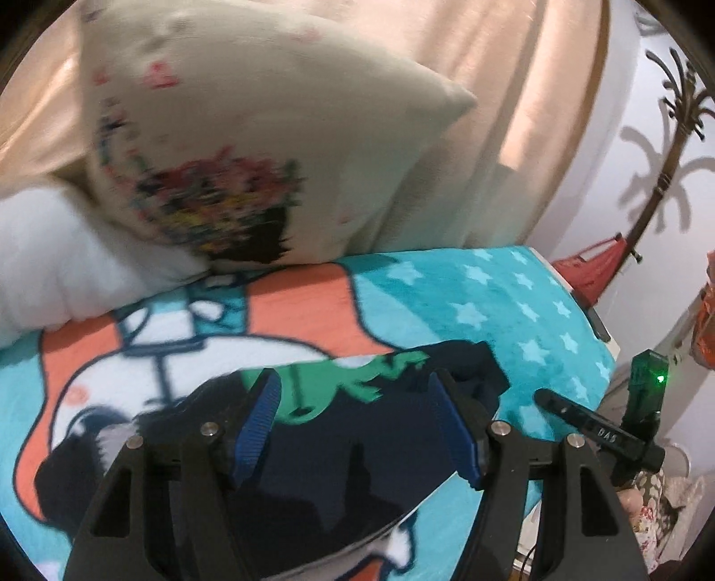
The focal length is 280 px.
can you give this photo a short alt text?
a gripper's view of a bed with a colorful cartoon-print cover, pillows and a crumpled piece of clothing.
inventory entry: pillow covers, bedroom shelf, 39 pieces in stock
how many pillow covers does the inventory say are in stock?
39 pieces
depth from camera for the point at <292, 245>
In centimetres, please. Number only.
28.0
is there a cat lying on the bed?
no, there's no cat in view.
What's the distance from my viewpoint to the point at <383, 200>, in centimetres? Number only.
30.5
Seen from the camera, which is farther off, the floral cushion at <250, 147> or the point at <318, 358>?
point at <318, 358>
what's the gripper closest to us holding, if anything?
it doesn't look like it's gripping anything, its fingers are just open in front of a dark garment with a green print.
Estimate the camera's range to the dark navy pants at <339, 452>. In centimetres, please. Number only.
19.4
